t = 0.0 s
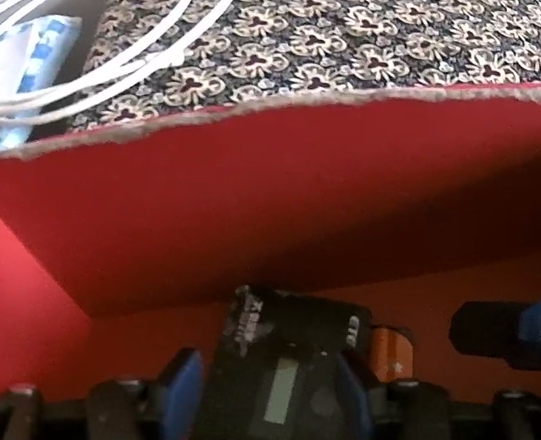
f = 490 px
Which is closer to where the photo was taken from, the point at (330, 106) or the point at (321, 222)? The point at (330, 106) is the nearer one.
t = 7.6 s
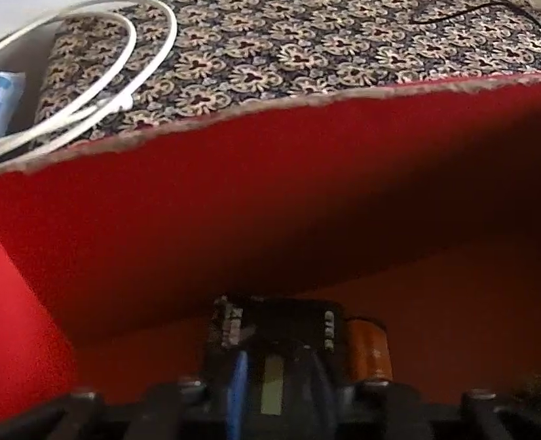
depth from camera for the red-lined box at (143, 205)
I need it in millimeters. 174 mm.
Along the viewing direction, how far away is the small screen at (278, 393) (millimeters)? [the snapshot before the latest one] It's 191 mm away.
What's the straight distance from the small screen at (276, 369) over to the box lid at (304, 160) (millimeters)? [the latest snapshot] Roughly 92 mm in a straight line.
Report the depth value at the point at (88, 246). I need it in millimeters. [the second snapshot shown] 180 mm.
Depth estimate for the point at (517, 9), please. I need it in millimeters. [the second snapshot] Estimated at 493 mm.
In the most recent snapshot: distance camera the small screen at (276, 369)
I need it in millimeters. Looks like 207 mm.
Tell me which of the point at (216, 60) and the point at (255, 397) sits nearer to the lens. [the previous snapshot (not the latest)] The point at (255, 397) is closest.
